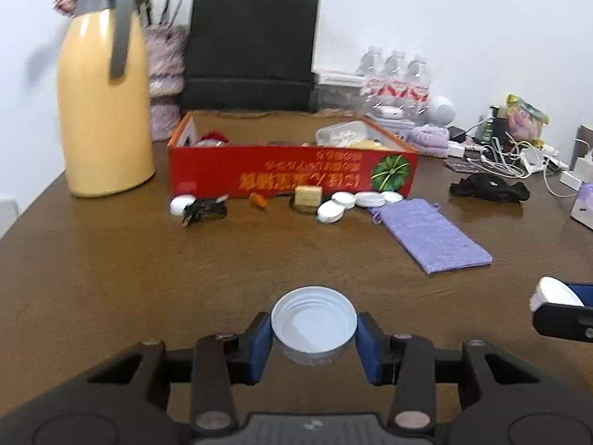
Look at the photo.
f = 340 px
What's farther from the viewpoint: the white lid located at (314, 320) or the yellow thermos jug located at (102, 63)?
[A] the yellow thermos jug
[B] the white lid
[A] the yellow thermos jug
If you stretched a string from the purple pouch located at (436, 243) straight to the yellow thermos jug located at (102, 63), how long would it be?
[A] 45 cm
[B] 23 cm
[A] 45 cm
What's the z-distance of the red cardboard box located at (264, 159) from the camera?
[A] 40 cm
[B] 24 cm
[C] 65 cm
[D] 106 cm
[A] 40 cm
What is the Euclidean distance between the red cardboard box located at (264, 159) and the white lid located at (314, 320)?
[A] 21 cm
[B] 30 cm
[B] 30 cm
